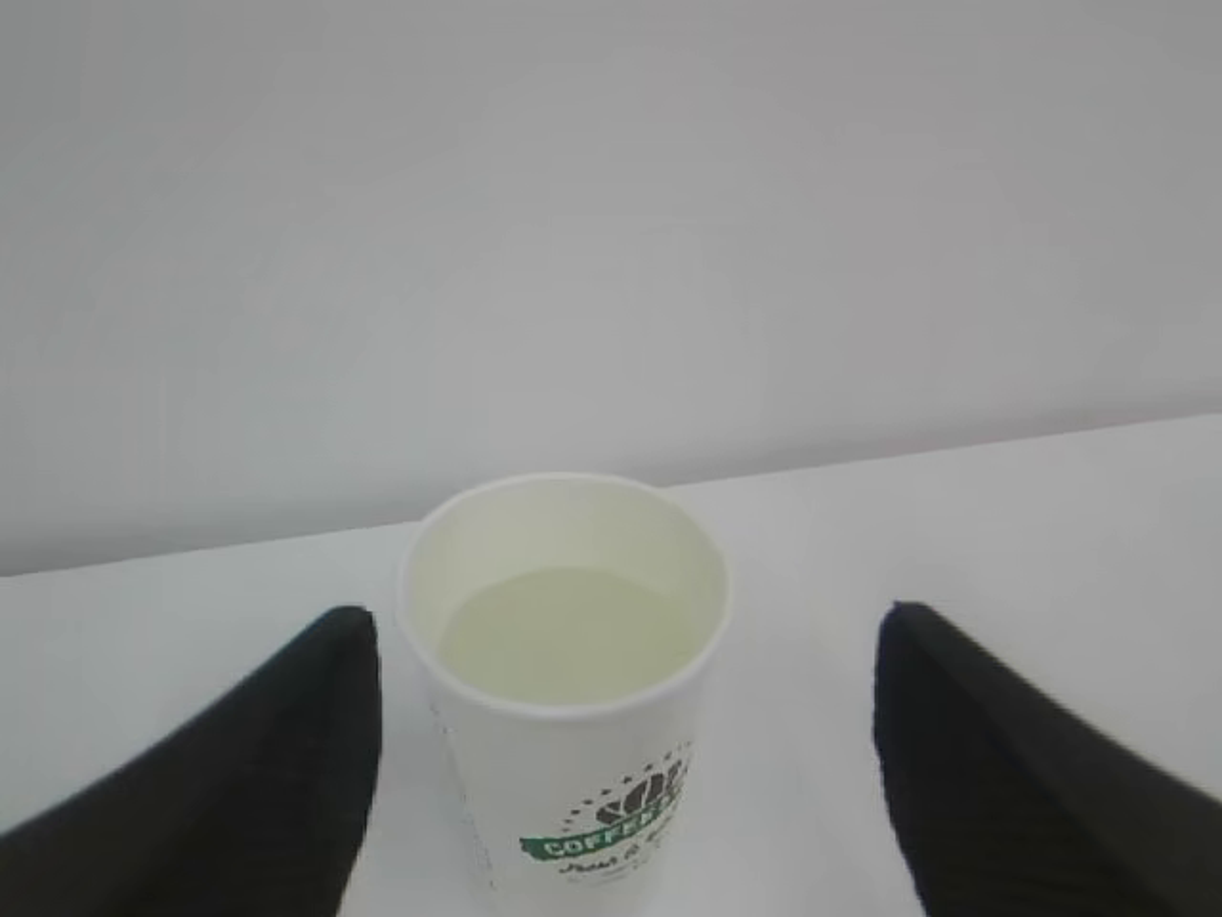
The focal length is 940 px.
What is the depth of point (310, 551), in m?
0.423
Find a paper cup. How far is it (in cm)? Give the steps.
Position in the image: (569, 788)
Edge pixels: (430, 695), (697, 695)
Span in the image = 697 - 430 = 267 px
Actual span ~ 6.1 cm
Depth = focal length * actual span / span in the image = 940 * 6.1 / 267 = 21.5 cm
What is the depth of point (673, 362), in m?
0.453
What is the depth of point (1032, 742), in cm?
8.2
